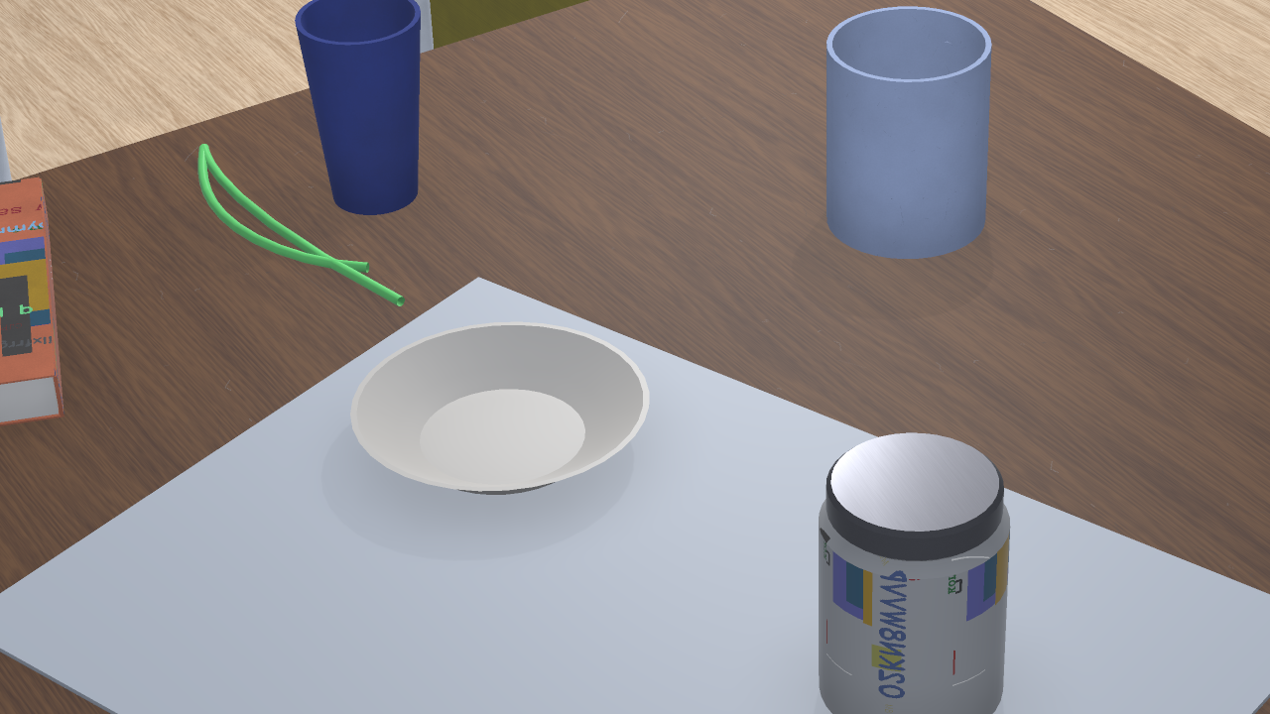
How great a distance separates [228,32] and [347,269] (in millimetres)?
1684

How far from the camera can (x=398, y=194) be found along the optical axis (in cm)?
158.6

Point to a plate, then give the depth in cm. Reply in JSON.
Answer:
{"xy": [499, 407], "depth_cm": 141.6}

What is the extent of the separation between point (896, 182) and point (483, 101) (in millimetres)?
301

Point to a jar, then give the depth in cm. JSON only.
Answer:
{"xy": [913, 579], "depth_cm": 114.6}

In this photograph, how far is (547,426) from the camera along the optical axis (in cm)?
140.0

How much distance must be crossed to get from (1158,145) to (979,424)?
0.298 meters

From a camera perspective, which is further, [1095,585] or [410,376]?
[410,376]

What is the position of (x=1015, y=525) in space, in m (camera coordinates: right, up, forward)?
(0.176, -0.078, 1.327)

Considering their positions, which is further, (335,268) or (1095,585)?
(335,268)

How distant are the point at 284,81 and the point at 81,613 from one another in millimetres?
1812

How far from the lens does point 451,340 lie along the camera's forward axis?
4.712ft

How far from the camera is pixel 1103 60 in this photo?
5.603 feet

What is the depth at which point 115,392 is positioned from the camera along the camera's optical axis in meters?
1.451

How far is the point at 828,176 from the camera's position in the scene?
5.059 ft

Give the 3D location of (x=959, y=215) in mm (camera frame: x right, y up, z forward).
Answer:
(172, 75, 1525)

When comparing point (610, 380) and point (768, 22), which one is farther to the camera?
point (768, 22)

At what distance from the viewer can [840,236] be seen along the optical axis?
5.071ft

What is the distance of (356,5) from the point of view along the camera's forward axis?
1.577 m
